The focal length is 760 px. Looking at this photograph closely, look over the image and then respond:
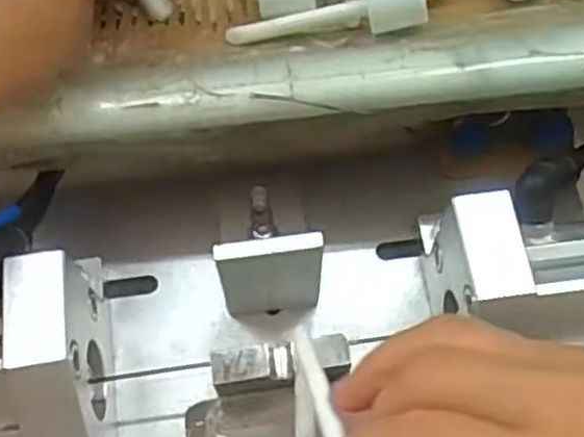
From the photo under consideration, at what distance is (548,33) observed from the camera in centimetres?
26.9

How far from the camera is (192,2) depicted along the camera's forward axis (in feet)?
1.017

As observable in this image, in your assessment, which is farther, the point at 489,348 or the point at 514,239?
the point at 514,239

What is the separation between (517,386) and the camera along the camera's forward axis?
0.178 meters

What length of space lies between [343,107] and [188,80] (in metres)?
0.055

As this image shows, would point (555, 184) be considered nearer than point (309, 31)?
Yes

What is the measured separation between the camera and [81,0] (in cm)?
25.6

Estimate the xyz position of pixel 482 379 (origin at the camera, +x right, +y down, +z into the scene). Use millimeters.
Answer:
(45, 38, 181)

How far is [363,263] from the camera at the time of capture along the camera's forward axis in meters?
0.320

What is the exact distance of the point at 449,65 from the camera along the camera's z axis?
0.263 meters

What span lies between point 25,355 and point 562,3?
9.06 inches

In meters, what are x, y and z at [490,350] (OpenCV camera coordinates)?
(0.050, 0.033, 0.189)

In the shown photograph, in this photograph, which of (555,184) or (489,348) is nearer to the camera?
(489,348)

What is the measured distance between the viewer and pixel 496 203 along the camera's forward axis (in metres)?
0.255

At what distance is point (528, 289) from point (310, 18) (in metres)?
0.128

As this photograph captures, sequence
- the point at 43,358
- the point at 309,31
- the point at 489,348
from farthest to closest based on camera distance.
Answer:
1. the point at 309,31
2. the point at 43,358
3. the point at 489,348

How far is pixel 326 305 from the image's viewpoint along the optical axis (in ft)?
1.027

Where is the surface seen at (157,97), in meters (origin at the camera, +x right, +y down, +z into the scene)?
(-0.047, -0.042, 0.264)

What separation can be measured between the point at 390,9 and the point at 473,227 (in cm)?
8.6

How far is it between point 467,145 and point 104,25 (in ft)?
0.523

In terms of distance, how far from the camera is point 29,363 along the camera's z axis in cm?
23.4

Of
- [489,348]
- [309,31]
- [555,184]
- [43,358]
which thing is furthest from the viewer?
[309,31]

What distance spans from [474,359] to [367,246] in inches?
5.41
